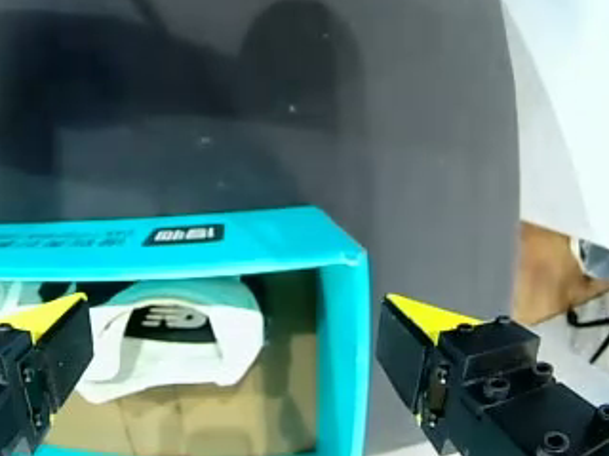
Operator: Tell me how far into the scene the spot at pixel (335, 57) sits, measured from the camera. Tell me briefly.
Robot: The spot at pixel (335, 57) is at a depth of 337mm.
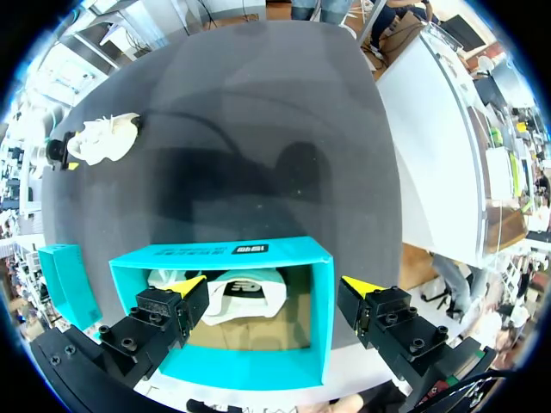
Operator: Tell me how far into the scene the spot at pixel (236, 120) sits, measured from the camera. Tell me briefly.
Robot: The spot at pixel (236, 120) is at a depth of 345mm.
